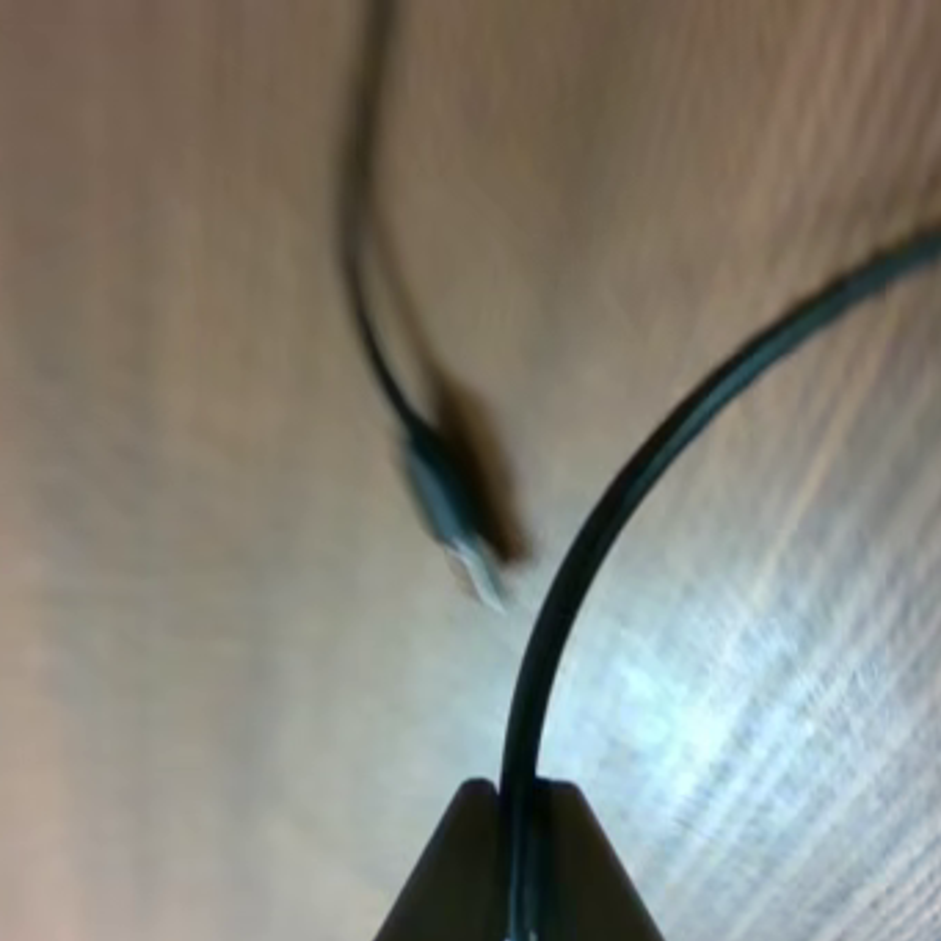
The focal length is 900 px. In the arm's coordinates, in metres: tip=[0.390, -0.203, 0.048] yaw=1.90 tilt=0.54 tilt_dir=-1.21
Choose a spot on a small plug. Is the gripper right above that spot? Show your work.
Small plug: at (451, 500)
Where the gripper would land: (716, 582)
Gap right in the picture: about -0.049 m
Gap up in the picture: about 0.003 m
Picture right, in the arm's axes = (cos(yaw), sin(yaw)) = (cos(1.90), sin(1.90)) = (-0.323, 0.946)
Picture up, in the arm's axes = (-sin(yaw), cos(yaw)) = (-0.946, -0.323)
Move = gap right * picture right + gap up * picture up = -0.049 * (-0.323, 0.946) + 0.003 * (-0.946, -0.323) = (0.013, -0.047) m
Target = tip + move = (0.390, -0.203) + (0.013, -0.047) = (0.403, -0.250) m
Length of the move = sqrt(0.013^2 + (-0.047)^2) = 0.049 m
Lined up (within 0.02 m)? 0.049 >= 0.02, so no
